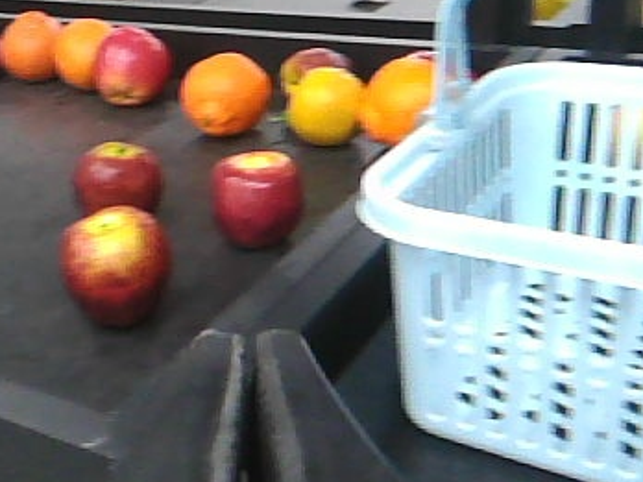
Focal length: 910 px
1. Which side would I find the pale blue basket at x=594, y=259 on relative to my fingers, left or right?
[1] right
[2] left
1
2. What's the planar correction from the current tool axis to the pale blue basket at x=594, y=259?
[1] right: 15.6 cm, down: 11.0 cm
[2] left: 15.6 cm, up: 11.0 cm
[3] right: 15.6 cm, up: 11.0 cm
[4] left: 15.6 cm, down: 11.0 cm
1
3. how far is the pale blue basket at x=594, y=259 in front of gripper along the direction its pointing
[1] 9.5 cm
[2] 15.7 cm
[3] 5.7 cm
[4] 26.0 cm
4
